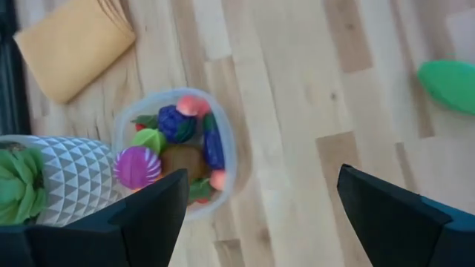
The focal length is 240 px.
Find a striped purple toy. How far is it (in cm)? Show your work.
Pixel: (137, 163)
Edges: (121, 182), (152, 151)
Size in the image = sqrt((152 - 121)^2 + (182 - 151)^2) = 44 px
Actual size: about 5.3 cm
Depth = focal length * actual size / size in the image = 240 * 5.3 / 44 = 28.9 cm
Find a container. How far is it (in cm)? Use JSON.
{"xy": [147, 107], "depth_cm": 37.7}
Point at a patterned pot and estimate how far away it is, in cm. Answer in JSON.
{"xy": [82, 186], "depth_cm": 30.6}
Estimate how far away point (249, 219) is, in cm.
33.5
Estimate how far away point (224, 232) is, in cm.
34.3
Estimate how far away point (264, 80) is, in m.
0.339
